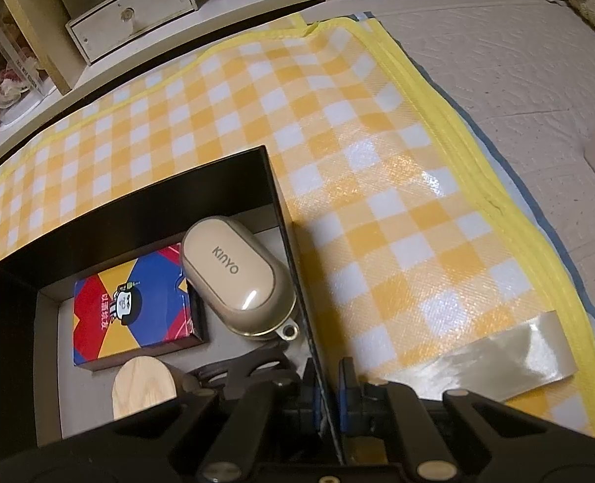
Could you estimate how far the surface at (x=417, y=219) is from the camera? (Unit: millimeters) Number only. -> 197
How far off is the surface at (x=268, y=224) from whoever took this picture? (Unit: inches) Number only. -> 8.3
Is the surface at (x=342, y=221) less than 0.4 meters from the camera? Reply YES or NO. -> YES
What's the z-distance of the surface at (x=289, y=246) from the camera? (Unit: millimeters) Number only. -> 145
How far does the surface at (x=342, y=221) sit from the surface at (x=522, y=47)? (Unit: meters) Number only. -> 0.301
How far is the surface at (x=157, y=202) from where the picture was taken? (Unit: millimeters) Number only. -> 186
